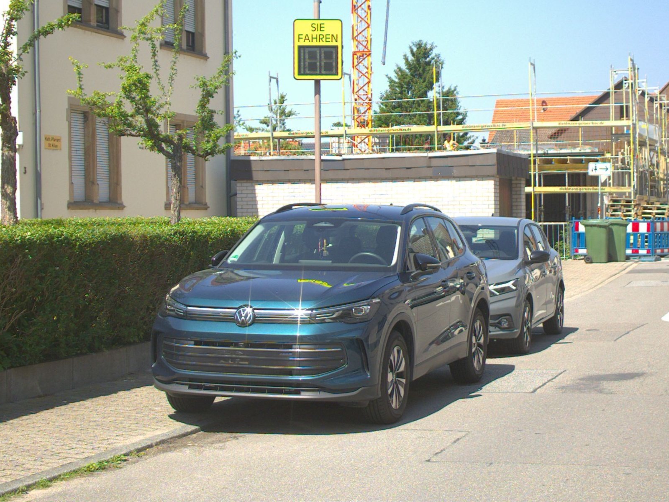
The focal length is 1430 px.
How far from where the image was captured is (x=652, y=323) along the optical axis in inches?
789

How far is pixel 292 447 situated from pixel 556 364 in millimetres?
5578

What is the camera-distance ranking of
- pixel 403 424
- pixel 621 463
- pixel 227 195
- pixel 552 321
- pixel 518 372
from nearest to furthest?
pixel 621 463
pixel 403 424
pixel 518 372
pixel 552 321
pixel 227 195

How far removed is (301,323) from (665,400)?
3697mm

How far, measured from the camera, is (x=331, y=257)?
11728mm

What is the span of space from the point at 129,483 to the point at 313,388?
185 centimetres

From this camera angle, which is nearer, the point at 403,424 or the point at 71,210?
the point at 403,424

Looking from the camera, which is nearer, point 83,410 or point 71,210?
point 83,410

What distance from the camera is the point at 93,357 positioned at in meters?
12.6

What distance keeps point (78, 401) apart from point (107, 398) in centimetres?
35

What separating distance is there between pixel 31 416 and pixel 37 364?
638 millimetres

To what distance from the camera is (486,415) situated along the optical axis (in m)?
11.4

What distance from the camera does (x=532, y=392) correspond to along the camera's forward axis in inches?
496

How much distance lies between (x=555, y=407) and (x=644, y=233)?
30.1 metres

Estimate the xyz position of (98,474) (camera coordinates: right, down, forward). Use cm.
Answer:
(-146, 137, 888)

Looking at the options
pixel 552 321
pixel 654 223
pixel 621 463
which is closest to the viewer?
pixel 621 463

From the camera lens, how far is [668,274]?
31615 mm

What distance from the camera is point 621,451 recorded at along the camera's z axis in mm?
9498

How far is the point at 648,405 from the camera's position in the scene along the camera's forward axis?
11.5 m

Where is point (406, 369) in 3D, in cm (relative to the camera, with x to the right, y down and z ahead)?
(54, 89, 1077)

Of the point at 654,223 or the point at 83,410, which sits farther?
the point at 654,223

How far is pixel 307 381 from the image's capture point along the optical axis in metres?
10.1

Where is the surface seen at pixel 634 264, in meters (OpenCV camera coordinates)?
(7.23, 0.33, 34.53)
